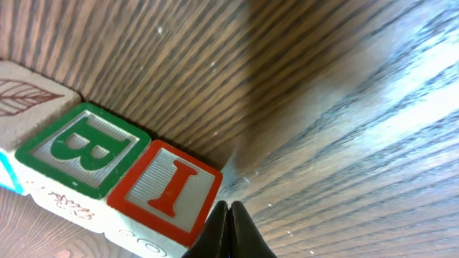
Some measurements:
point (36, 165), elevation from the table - 0.03 m
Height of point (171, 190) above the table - 0.02 m
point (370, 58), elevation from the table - 0.00 m
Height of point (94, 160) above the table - 0.02 m
